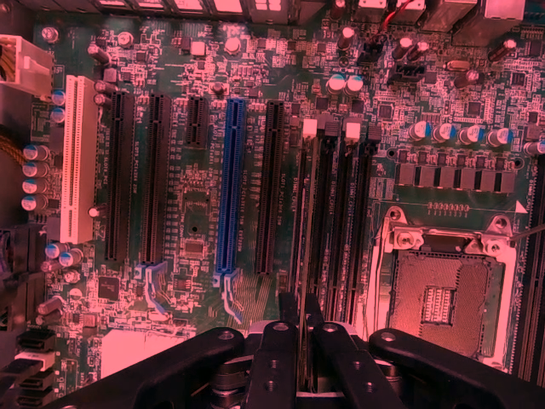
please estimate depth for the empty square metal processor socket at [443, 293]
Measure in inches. It's about 7.1 inches away.
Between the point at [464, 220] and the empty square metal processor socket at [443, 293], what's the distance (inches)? I'd say 1.6 inches.
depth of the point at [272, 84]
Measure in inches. Maybe 7.0 inches.
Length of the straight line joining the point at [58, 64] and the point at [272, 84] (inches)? Somewhere around 4.7 inches.
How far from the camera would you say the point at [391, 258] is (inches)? Estimated at 7.1 inches.
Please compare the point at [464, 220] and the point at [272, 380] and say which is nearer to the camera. The point at [272, 380], by the look of it.
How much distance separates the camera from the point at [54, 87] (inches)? 7.2 inches or so.
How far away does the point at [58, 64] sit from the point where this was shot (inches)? Maybe 7.2 inches.
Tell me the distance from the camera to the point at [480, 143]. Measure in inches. 6.9 inches, roughly.
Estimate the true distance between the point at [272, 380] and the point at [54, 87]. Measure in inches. Looks like 7.6 inches.
